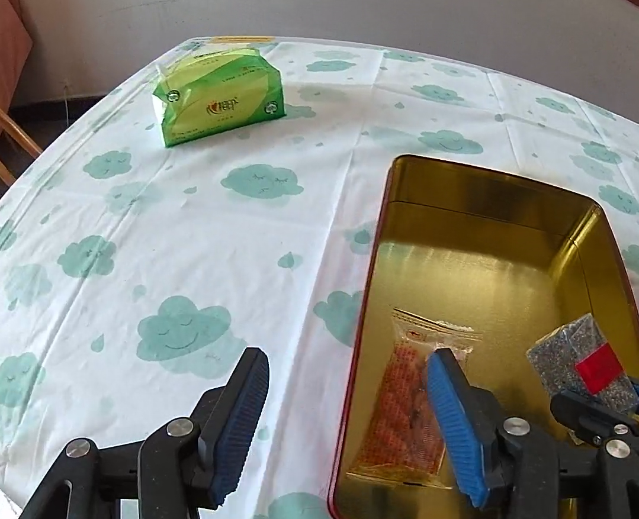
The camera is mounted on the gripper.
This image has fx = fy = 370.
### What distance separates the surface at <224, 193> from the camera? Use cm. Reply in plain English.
The surface at <224, 193> sits 30.2 centimeters from the camera.

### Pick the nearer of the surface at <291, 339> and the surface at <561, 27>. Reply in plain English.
Of the surface at <561, 27> and the surface at <291, 339>, the one nearer the lens is the surface at <291, 339>.

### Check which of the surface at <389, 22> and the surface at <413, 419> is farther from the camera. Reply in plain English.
Ranking the surface at <389, 22> and the surface at <413, 419> by depth, the farther comes out as the surface at <389, 22>.

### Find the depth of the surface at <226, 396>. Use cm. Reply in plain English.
Seen from the camera, the surface at <226, 396> lies at a depth of 8.4 centimeters.

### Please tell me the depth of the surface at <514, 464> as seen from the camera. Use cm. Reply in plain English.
The camera depth at the surface at <514, 464> is 6.0 centimeters.

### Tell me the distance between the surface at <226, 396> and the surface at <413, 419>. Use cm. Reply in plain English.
Measured point to point, the surface at <226, 396> and the surface at <413, 419> are 12.3 centimeters apart.

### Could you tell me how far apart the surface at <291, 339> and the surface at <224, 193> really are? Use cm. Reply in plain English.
The estimated distance from the surface at <224, 193> to the surface at <291, 339> is 14.8 centimeters.

